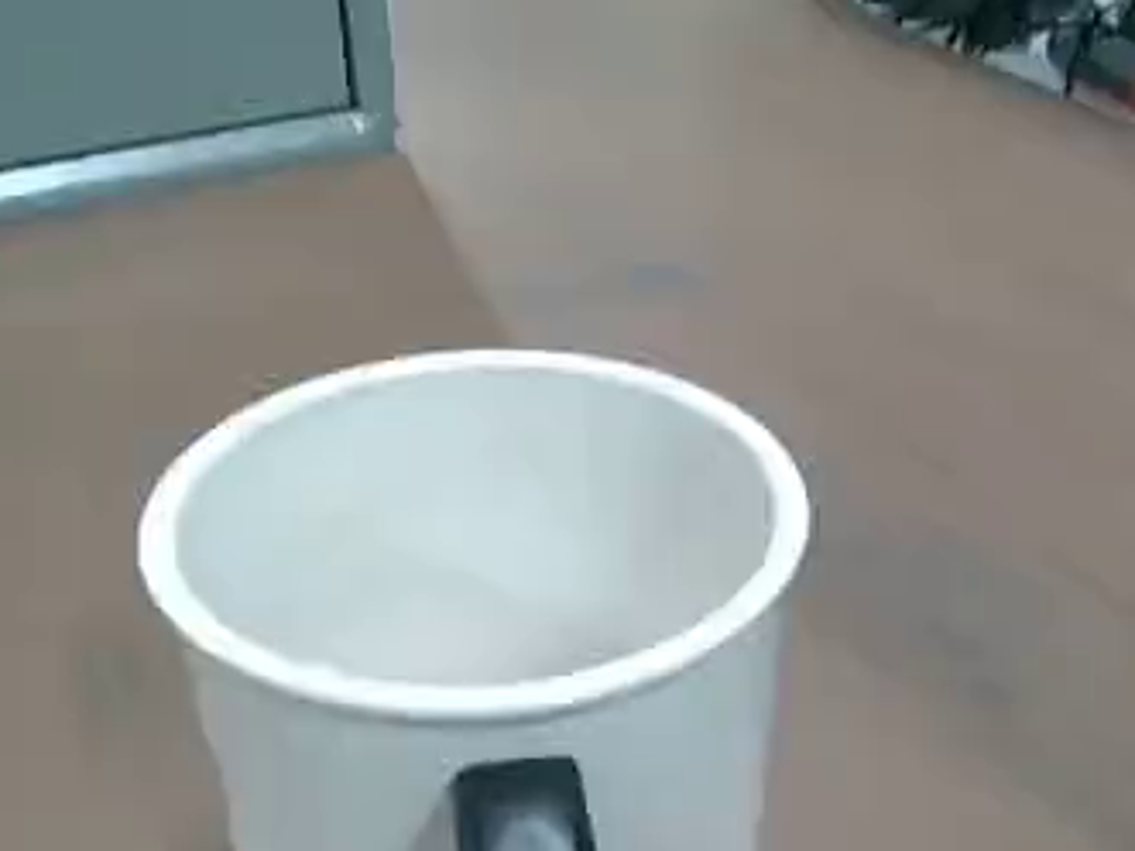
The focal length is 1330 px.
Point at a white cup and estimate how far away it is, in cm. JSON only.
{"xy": [471, 591], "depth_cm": 24.9}
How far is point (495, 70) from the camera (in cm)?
71.7
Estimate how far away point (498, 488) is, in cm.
23.8
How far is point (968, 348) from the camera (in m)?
0.437
